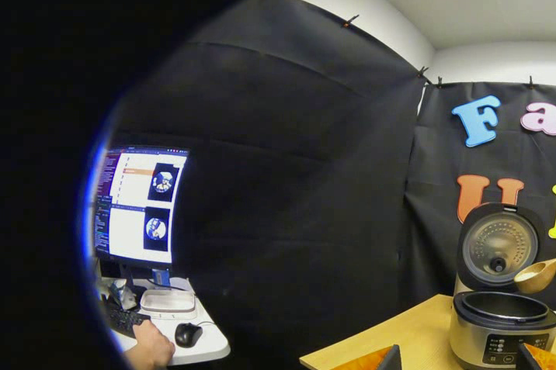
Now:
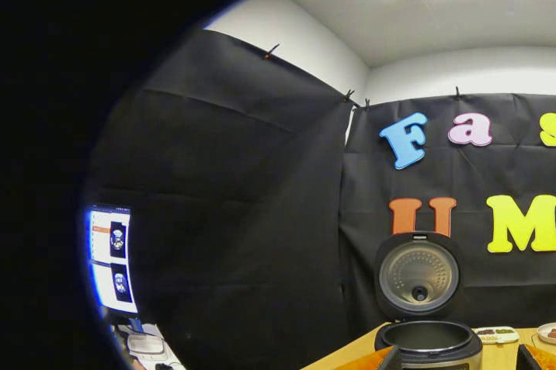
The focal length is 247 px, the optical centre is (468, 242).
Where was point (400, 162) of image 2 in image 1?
[471, 140]
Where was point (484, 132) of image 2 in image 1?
[555, 122]
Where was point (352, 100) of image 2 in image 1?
[425, 76]
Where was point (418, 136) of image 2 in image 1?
[490, 118]
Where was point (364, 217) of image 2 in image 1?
[431, 189]
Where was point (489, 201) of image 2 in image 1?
[555, 188]
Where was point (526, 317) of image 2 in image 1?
out of view
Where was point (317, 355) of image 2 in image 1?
[360, 321]
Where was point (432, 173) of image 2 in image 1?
[502, 155]
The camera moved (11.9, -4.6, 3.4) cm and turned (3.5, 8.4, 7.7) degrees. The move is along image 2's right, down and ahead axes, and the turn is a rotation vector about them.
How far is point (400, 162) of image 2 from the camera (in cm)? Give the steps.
Match in image 1: (471, 140)
Lens distortion: too large to triangulate
Estimated depth ≈ 119.3 cm
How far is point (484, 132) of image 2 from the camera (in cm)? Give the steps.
Match in image 1: (555, 122)
Lens distortion: too large to triangulate
Estimated depth ≈ 118.1 cm
